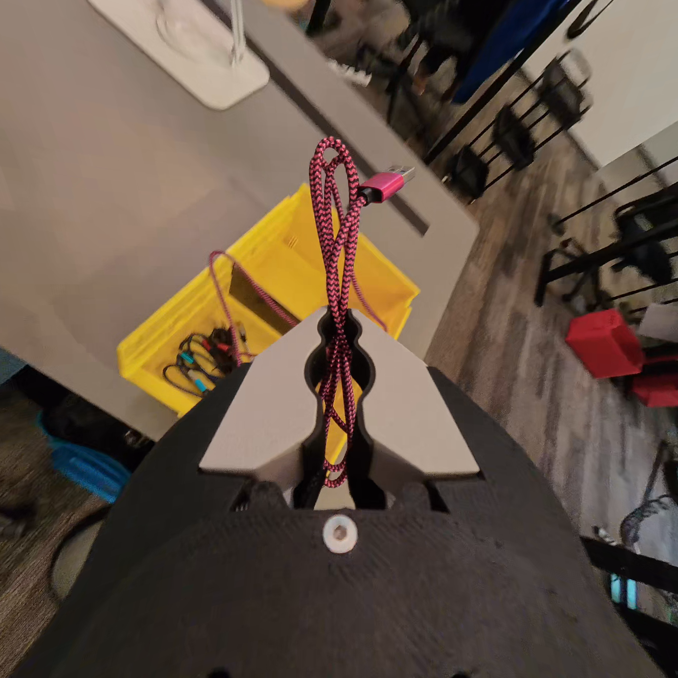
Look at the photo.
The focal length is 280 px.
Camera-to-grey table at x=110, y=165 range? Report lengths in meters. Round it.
0.4 m
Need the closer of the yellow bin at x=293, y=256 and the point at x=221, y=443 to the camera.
The point at x=221, y=443
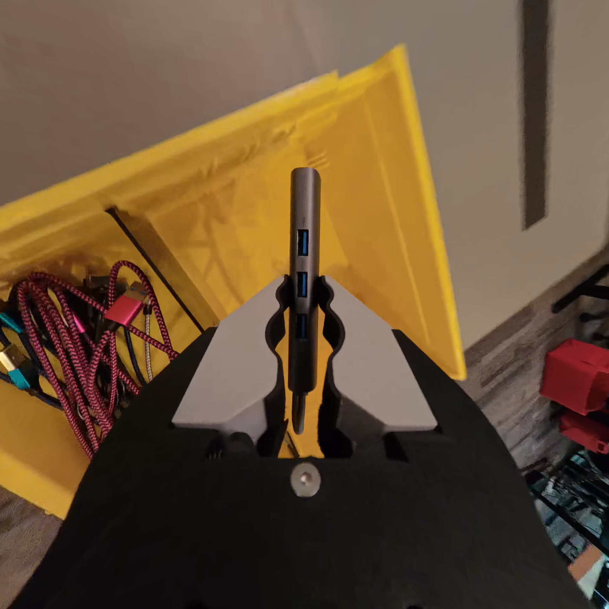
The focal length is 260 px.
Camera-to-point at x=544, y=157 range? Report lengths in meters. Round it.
0.3 m
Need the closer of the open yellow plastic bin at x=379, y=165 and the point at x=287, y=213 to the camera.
The open yellow plastic bin at x=379, y=165
